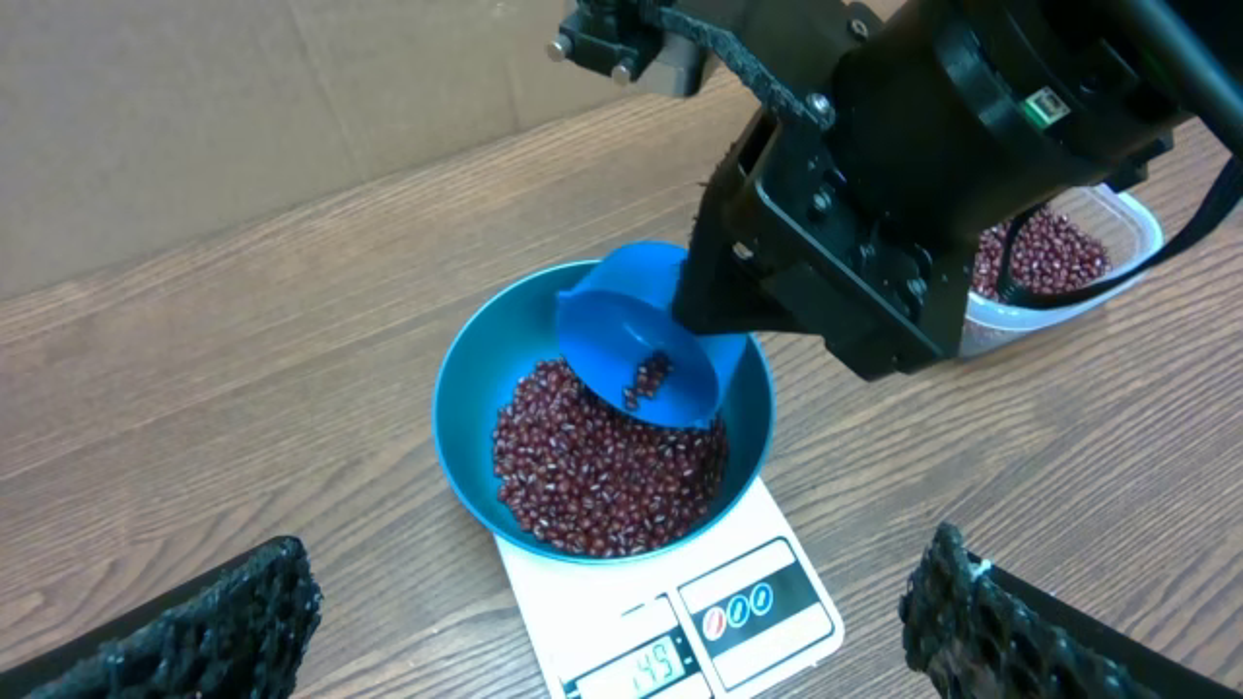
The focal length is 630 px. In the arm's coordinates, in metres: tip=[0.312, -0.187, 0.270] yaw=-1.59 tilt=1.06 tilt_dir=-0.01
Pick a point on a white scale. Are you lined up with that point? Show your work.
White scale: pixel (680, 622)
Where the gripper would land, going straight down: below the picture
Offset right in the picture ≈ 0.030 m
Offset up in the picture ≈ 0.047 m
Picture right, in the arm's axes = (cos(yaw), sin(yaw)) = (cos(-1.59), sin(-1.59)) = (-0.019, -1.000)
Picture up, in the arm's axes = (-sin(yaw), cos(yaw)) = (1.000, -0.019)
Move = offset right × picture right + offset up × picture up = 0.030 × (-0.019, -1.000) + 0.047 × (1.000, -0.019) = (0.046, -0.031) m
New position = tip + move = (0.312, -0.187) + (0.046, -0.031) = (0.358, -0.218) m
Distance to move = √(0.046² + (-0.031)²) = 0.055 m
Lined up (within 0.02 m)? 0.055 ≥ 0.02, so no
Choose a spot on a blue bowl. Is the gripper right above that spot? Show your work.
Blue bowl: pixel (476, 391)
Where the gripper would land, going straight down: below the picture
Offset right in the picture ≈ -0.082 m
Offset up in the picture ≈ 0.154 m
Picture right, in the arm's axes = (cos(yaw), sin(yaw)) = (cos(-1.59), sin(-1.59)) = (-0.019, -1.000)
Picture up, in the arm's axes = (-sin(yaw), cos(yaw)) = (1.000, -0.019)
Move = offset right × picture right + offset up × picture up = -0.082 × (-0.019, -1.000) + 0.154 × (1.000, -0.019) = (0.156, 0.079) m
New position = tip + move = (0.312, -0.187) + (0.156, 0.079) = (0.468, -0.108) m
Distance to move = √(0.156² + 0.079²) = 0.175 m
Lined up (within 0.02 m)? 0.175 ≥ 0.02, so no
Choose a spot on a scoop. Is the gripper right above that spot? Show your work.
Scoop: pixel (632, 338)
Where the gripper would land, going straight down: below the picture
Offset right in the picture ≈ 0.003 m
Offset up in the picture ≈ 0.150 m
Picture right, in the arm's axes = (cos(yaw), sin(yaw)) = (cos(-1.59), sin(-1.59)) = (-0.019, -1.000)
Picture up, in the arm's axes = (-sin(yaw), cos(yaw)) = (1.000, -0.019)
Move = offset right × picture right + offset up × picture up = 0.003 × (-0.019, -1.000) + 0.150 × (1.000, -0.019) = (0.150, -0.006) m
New position = tip + move = (0.312, -0.187) + (0.150, -0.006) = (0.462, -0.193) m
Distance to move = √(0.150² + (-0.006)²) = 0.150 m
Lined up (within 0.02 m)? 0.150 ≥ 0.02, so no
